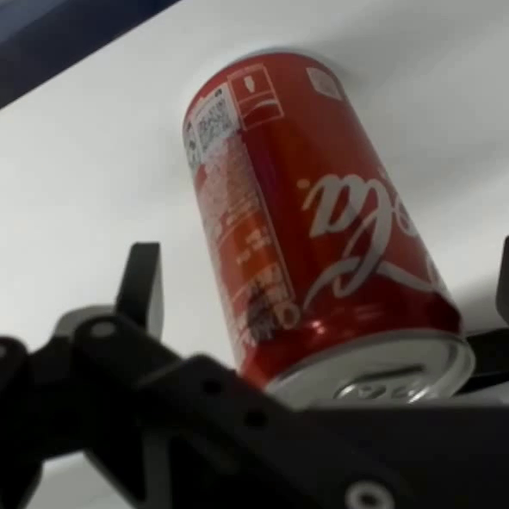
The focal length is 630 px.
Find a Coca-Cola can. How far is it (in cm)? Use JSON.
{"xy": [342, 313], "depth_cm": 13.6}
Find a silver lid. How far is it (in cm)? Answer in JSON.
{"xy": [400, 365], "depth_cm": 14.2}
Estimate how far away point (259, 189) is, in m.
0.16
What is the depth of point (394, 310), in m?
0.14
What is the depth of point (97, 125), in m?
0.21
